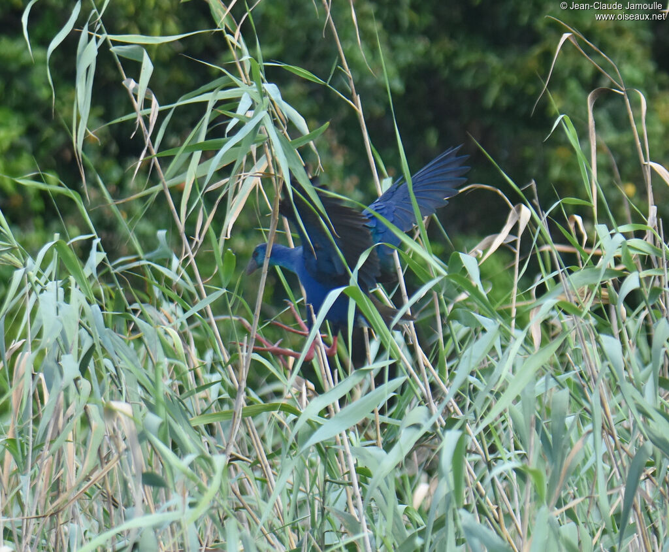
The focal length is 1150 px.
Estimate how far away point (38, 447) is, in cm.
144.4
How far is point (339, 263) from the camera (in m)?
1.687
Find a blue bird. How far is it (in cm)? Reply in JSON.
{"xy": [355, 241], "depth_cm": 164.9}
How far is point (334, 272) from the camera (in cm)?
172.8
